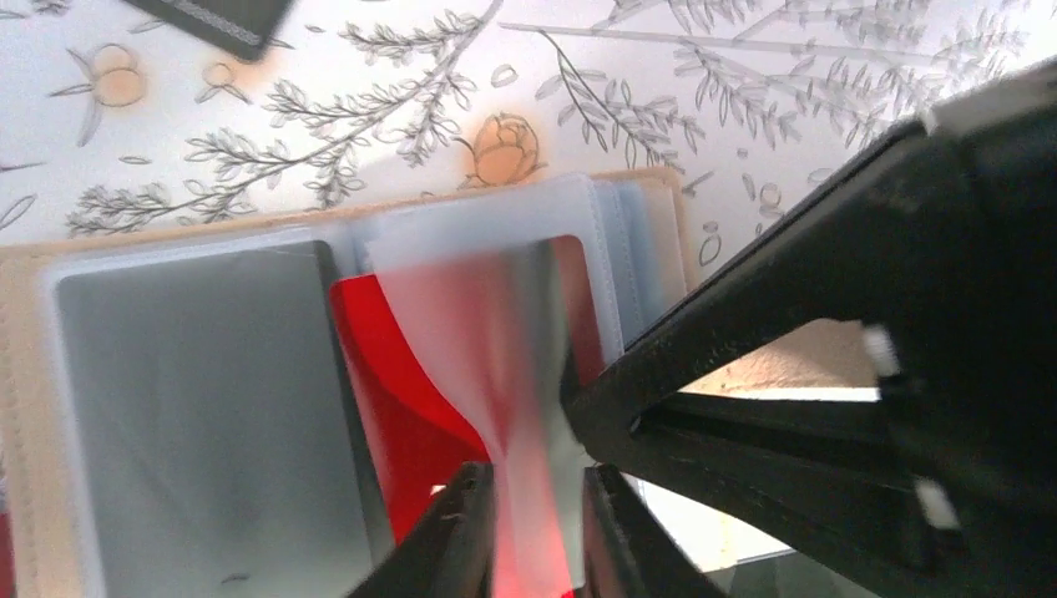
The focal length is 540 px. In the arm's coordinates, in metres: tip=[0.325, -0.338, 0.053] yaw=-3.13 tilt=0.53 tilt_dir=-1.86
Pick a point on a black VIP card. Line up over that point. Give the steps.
Black VIP card: pixel (232, 24)
Going straight down, the gripper lands at: (520, 457)
Gap right in the image ≈ -0.069 m
Gap up in the image ≈ 0.105 m
Image right, in the arm's axes = (cos(yaw), sin(yaw)) = (cos(-3.13), sin(-3.13)) = (-1.000, -0.012)
Image up, in the arm's axes = (-sin(yaw), cos(yaw)) = (0.012, -1.000)
Move = gap right × image right + gap up × image up = -0.069 × (-1.000, -0.012) + 0.105 × (0.012, -1.000) = (0.070, -0.104) m
New position = tip + move = (0.325, -0.338) + (0.070, -0.104) = (0.395, -0.442) m
Distance to move = √(0.070² + (-0.104)²) = 0.125 m
Lined up to begin with (within 0.02 m)? 0.125 ≥ 0.02, so no
